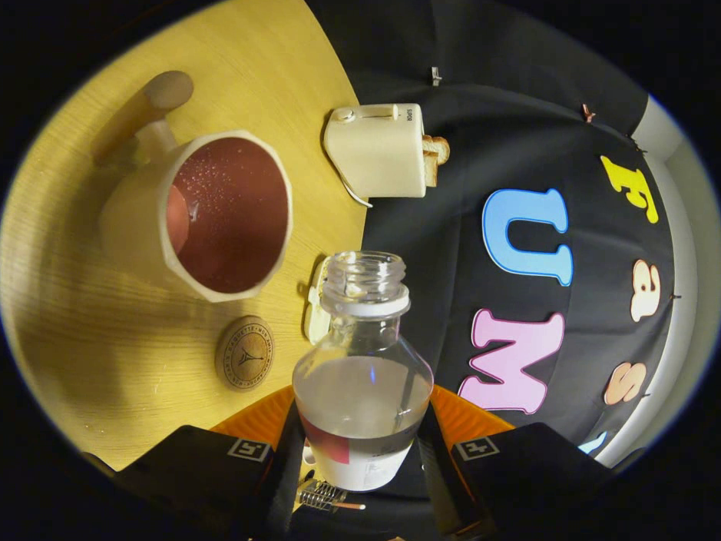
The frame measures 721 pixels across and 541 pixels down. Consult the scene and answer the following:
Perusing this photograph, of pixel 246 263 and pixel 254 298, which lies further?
pixel 254 298

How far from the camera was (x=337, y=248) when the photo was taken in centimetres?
45.7

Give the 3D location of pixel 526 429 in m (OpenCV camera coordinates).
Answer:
(0.063, 0.070, 0.061)

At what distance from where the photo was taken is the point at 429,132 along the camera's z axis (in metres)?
0.709

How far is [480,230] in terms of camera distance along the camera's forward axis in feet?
2.047

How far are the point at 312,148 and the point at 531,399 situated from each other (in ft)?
2.831

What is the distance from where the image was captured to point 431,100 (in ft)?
2.336

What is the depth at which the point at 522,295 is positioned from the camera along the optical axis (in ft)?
1.866

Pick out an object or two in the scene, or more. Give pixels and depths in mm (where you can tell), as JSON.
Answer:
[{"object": "open bottle", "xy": [362, 375], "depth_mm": 89}, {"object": "cup", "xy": [217, 214]}, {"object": "coaster", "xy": [244, 352], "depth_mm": 217}, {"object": "table", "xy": [97, 337]}]

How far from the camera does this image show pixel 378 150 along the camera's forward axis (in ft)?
1.101

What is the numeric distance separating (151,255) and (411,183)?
1.374 feet

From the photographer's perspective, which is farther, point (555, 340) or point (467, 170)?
point (467, 170)

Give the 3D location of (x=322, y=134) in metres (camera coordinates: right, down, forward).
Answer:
(-0.064, -0.257, 0.353)

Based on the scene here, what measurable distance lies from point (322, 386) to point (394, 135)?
35.9 cm

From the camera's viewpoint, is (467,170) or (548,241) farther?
(467,170)

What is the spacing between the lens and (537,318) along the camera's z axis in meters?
0.547

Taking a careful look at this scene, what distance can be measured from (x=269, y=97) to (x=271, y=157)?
0.219 m

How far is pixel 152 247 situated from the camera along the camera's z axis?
0.062 m
